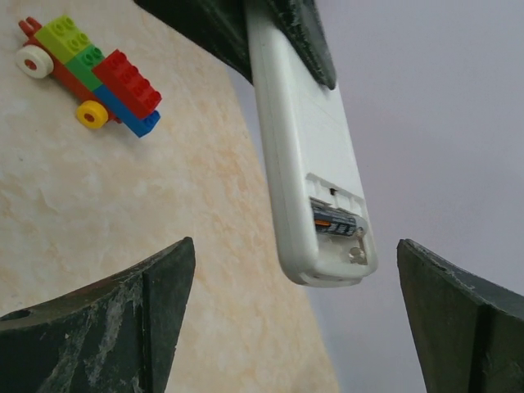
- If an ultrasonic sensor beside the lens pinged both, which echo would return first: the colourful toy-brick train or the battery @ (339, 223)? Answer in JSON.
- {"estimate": "the battery"}
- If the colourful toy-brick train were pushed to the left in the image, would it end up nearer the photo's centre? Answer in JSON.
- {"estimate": "no"}
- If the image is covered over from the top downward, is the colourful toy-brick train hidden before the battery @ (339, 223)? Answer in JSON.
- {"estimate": "yes"}
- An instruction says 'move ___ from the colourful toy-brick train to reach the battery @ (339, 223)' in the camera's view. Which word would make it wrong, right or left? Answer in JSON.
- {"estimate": "left"}
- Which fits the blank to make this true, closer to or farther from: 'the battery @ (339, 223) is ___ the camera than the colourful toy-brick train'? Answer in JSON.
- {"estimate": "closer to"}
